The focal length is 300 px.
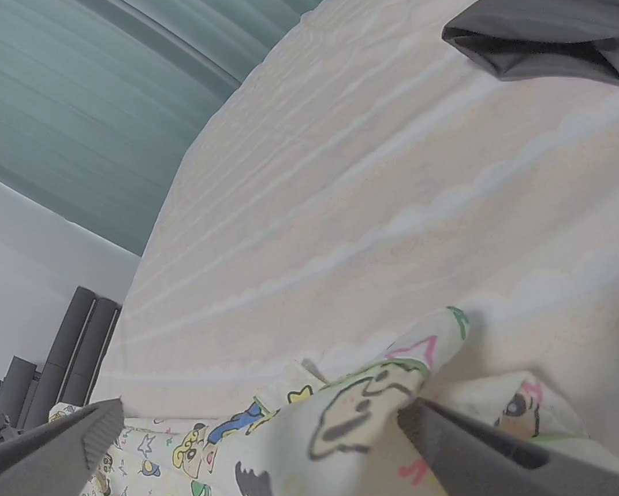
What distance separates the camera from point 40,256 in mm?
1574

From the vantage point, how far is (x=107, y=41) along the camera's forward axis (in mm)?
1000

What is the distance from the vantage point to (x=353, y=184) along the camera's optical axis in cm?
24.9

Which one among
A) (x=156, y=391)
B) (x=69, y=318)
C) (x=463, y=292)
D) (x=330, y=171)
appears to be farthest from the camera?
(x=69, y=318)

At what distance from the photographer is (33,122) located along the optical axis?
1206mm

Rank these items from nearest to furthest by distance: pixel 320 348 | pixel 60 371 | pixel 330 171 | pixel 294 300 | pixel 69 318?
pixel 320 348, pixel 294 300, pixel 330 171, pixel 60 371, pixel 69 318

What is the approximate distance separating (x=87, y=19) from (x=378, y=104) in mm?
1497

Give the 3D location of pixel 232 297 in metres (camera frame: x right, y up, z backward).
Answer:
(-0.080, -0.053, -0.306)

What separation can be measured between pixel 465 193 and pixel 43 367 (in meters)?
2.393

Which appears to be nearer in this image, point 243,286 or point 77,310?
point 243,286

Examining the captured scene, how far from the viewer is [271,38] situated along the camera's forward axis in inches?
43.44

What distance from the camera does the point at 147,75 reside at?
45.78 inches

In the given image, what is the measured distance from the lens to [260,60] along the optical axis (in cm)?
117.2

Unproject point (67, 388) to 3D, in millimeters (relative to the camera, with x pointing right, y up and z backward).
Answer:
(-1472, -893, -1354)

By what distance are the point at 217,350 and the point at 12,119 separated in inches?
81.57

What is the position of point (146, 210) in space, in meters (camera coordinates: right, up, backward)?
(-1.121, 0.267, -1.858)

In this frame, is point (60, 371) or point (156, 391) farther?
point (60, 371)

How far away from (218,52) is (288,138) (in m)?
1.060

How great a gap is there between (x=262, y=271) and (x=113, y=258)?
7.628 ft

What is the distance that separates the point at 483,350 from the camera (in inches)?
4.78

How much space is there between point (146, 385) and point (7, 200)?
2.266m

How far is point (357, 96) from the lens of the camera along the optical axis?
0.322 meters

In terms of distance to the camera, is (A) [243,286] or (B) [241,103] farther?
(B) [241,103]
